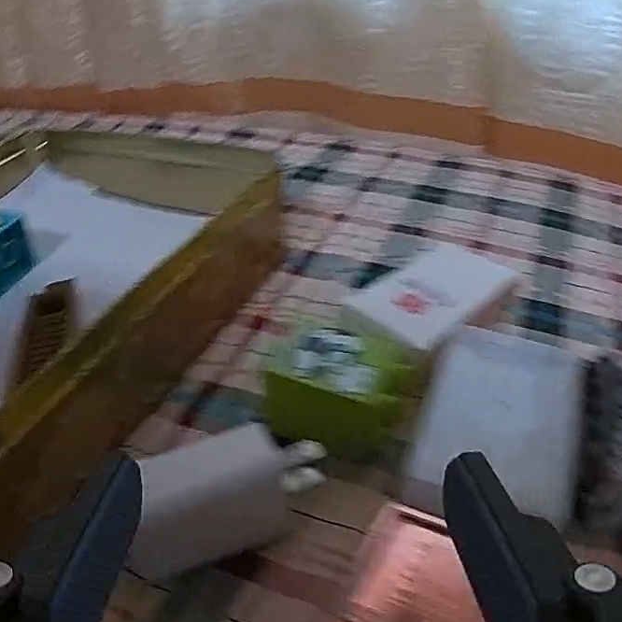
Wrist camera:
Should the small white box at 420,303 be moved right or left so that it lands in the horizontal middle of the photo?
left
Is the width of the green block at 332,387 larger than 80mm?
no
